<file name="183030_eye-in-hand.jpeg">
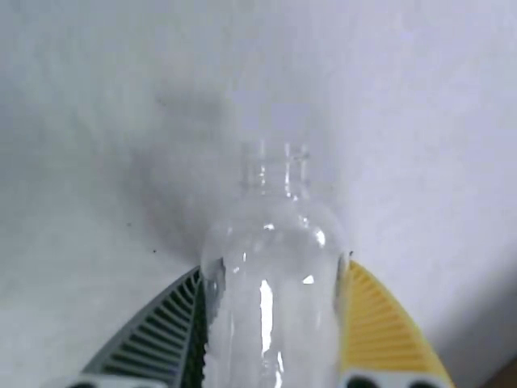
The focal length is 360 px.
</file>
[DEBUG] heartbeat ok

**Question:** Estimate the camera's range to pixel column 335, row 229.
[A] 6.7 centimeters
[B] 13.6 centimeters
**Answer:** [B] 13.6 centimeters

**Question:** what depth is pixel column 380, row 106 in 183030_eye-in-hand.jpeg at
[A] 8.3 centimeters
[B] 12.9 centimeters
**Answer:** [B] 12.9 centimeters

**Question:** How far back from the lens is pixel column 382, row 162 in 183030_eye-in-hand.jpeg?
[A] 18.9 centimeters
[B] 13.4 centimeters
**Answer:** [B] 13.4 centimeters

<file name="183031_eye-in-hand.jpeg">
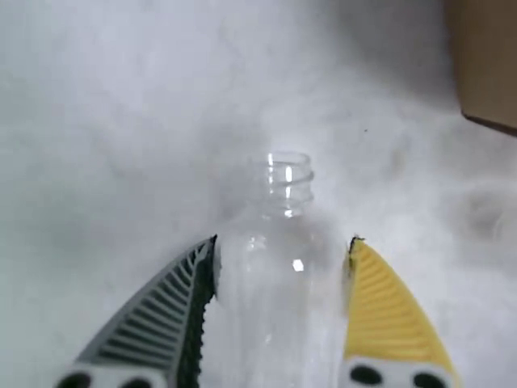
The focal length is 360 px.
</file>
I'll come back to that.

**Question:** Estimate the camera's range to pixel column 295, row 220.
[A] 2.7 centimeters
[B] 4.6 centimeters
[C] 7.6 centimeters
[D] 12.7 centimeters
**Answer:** [D] 12.7 centimeters

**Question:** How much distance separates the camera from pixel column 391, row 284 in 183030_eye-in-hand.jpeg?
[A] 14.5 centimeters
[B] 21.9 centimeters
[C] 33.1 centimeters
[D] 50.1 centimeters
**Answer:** [A] 14.5 centimeters

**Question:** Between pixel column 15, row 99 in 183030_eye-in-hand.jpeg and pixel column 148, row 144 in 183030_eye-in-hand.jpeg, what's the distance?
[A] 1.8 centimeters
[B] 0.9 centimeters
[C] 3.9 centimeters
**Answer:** [C] 3.9 centimeters

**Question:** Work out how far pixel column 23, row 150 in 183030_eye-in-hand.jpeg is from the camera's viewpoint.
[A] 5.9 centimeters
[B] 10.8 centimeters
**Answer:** [B] 10.8 centimeters

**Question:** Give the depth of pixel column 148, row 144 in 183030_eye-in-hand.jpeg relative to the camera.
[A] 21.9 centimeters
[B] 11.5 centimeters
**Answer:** [B] 11.5 centimeters

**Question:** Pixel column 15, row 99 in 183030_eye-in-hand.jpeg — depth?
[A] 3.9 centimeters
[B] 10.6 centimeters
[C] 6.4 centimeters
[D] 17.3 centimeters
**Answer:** [B] 10.6 centimeters

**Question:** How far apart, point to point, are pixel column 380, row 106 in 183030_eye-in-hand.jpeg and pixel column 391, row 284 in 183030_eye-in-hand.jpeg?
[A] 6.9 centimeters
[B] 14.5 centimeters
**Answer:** [A] 6.9 centimeters

